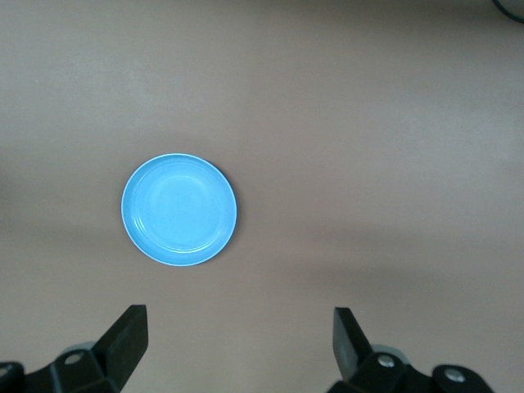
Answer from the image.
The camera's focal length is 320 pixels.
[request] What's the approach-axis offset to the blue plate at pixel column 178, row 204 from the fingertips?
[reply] 15.8 in.
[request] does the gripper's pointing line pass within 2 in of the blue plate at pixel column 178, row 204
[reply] No.
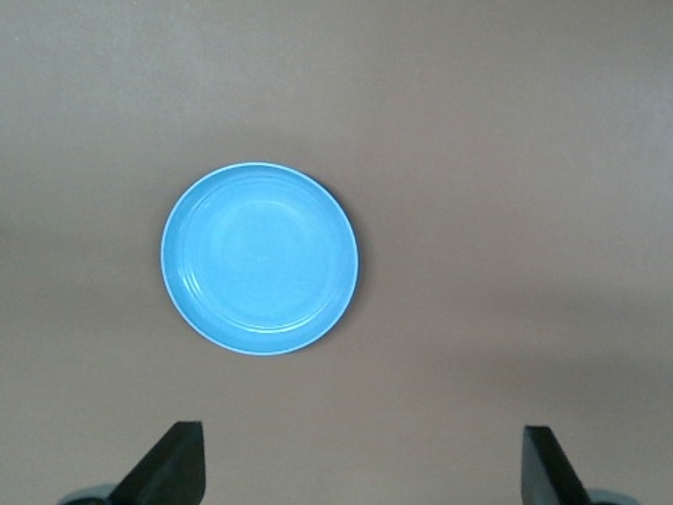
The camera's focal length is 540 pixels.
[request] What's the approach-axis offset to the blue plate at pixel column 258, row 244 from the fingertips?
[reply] 15.8 in.
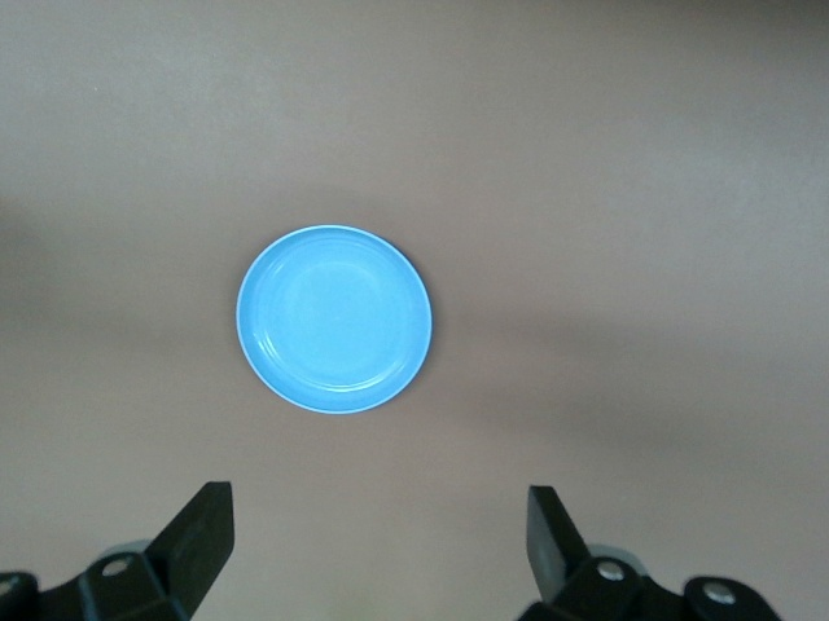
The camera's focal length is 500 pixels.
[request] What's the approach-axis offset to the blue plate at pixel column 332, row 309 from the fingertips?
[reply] 14.4 in.
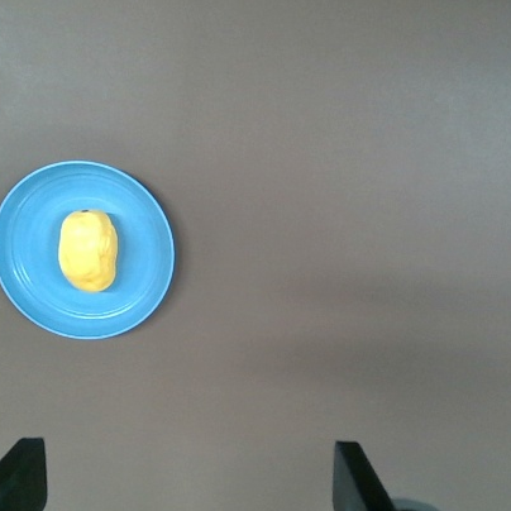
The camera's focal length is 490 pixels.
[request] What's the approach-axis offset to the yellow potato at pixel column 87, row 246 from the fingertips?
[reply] 13.7 in.
